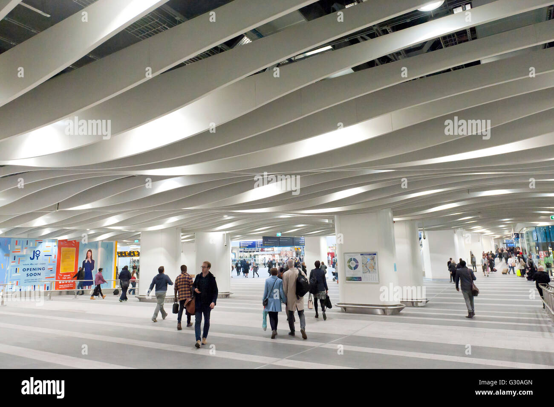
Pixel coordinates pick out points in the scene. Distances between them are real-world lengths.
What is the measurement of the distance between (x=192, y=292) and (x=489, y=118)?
301 inches

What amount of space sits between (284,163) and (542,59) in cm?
529

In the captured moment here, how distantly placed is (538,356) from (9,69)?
1021cm

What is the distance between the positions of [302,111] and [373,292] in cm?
1106

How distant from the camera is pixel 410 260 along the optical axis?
1845 centimetres

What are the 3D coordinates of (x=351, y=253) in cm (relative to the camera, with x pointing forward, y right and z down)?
(1584, 312, 209)

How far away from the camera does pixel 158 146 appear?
6.80 m

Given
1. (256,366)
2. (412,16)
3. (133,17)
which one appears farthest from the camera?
(256,366)

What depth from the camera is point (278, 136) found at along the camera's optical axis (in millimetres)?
7309

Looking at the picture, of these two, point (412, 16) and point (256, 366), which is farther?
point (256, 366)

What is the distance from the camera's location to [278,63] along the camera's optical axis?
18.8ft

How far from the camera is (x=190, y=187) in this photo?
1214 centimetres

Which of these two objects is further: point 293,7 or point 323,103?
point 323,103

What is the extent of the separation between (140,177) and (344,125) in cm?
700

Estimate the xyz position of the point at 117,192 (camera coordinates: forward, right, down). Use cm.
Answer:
(1138, -478, -34)

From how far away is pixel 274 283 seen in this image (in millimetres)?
10000

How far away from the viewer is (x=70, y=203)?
1314 centimetres

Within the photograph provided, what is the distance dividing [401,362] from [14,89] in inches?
302

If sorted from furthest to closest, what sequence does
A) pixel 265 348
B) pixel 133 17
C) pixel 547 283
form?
1. pixel 547 283
2. pixel 265 348
3. pixel 133 17

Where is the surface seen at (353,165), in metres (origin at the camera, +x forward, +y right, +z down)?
(8.76, 1.75, -0.87)

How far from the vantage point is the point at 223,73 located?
189 inches
